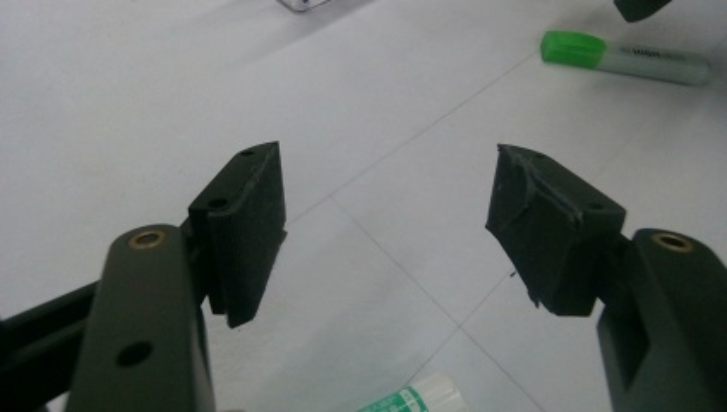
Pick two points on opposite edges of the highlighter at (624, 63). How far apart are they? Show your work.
True span ≈ 1.9 cm
Opposite edges: (623, 75), (627, 48)
Apparent span = √((627 − 623)² + (75 − 48)²) = 27 px
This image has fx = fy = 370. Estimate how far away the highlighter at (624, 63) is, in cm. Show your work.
Depth = focal length × true span / apparent span = 370 × 1.9 / 27 = 26.0 cm
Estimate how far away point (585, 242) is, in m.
0.078
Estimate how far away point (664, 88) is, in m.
0.276
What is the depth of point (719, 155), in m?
0.243
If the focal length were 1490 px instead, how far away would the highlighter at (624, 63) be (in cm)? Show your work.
Depth = focal length × true span / apparent span = 1490 × 1.9 / 27 = 104.9 cm
